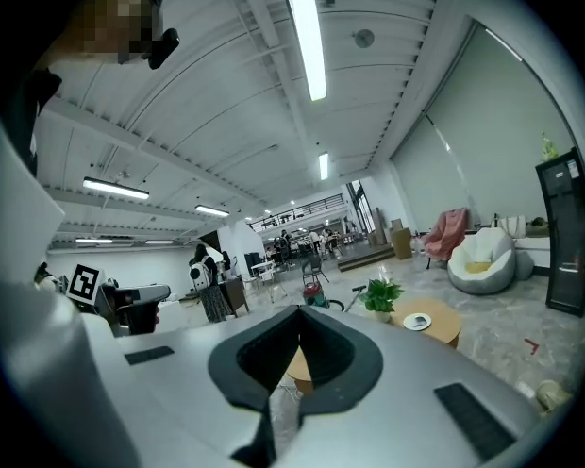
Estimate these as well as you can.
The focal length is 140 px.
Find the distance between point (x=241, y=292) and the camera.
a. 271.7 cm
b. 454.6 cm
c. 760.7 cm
a
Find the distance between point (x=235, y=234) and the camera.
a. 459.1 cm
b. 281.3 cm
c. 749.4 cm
a
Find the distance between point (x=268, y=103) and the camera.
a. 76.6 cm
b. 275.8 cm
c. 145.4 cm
c
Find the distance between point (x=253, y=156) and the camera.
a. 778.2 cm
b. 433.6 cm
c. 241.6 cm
c
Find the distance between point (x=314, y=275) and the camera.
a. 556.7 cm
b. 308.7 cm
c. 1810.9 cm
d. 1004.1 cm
b
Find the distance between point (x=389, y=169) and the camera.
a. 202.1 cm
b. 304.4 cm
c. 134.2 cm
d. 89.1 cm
b
